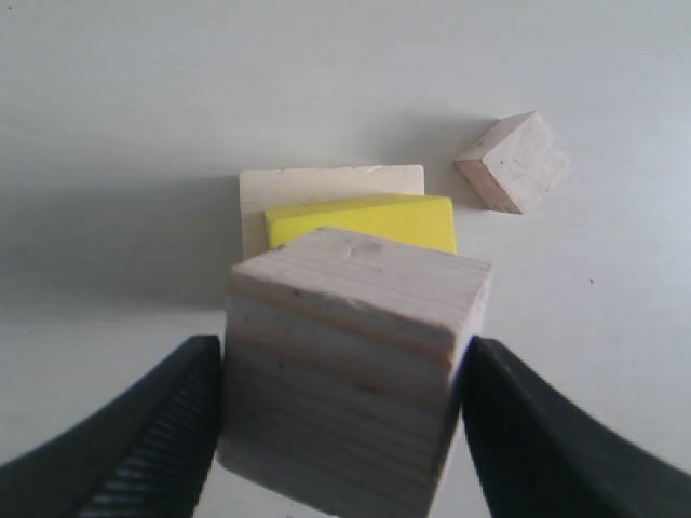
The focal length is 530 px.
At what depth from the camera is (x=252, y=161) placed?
29.6 centimetres

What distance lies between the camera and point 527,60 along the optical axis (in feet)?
1.038

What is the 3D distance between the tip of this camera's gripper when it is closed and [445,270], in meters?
0.032

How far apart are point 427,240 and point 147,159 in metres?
0.181

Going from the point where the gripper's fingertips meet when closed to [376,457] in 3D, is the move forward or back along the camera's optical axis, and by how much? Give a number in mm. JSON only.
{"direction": "back", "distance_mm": 19}

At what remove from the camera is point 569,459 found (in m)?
0.073

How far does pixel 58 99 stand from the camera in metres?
0.278

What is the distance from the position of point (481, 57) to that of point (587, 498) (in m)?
0.285

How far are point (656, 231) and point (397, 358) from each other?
0.312 meters

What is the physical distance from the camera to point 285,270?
0.105 m

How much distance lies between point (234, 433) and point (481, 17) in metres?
0.279

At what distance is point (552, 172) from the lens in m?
0.284

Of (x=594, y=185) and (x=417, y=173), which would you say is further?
(x=594, y=185)

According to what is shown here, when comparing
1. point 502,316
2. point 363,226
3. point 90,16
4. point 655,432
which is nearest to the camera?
point 363,226

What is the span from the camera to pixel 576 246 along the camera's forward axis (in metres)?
0.333

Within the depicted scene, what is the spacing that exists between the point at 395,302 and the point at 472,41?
0.255m

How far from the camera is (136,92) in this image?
0.930ft

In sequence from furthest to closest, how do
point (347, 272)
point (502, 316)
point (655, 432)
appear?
point (655, 432) → point (502, 316) → point (347, 272)

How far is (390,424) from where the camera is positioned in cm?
9.8

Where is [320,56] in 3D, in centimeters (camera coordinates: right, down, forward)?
(-1.3, -9.9, 29.7)

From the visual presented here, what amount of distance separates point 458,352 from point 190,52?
247 millimetres

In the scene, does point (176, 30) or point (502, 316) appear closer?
point (176, 30)

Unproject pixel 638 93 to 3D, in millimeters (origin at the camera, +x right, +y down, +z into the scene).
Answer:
(181, -87, 330)

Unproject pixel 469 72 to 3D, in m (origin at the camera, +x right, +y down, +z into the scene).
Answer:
(0.073, -0.095, 0.312)

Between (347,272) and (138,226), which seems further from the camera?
(138,226)

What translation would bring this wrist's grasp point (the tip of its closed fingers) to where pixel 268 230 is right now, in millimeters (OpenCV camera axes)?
(-26, -33, 55)

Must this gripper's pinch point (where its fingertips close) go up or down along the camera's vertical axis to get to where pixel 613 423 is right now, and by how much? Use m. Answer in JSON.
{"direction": "down", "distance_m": 0.091}
